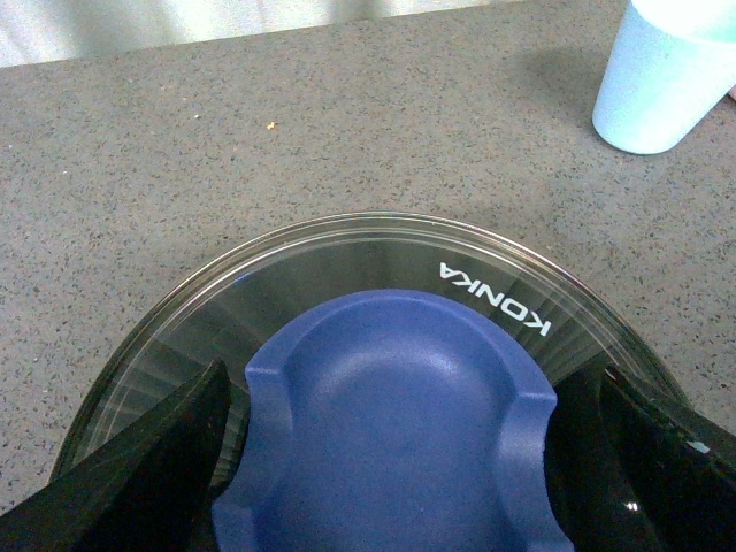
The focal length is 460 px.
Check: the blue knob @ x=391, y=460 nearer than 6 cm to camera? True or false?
False

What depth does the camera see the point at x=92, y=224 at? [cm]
27.2

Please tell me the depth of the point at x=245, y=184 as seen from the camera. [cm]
28.6

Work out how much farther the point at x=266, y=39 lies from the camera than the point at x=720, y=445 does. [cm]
30.6

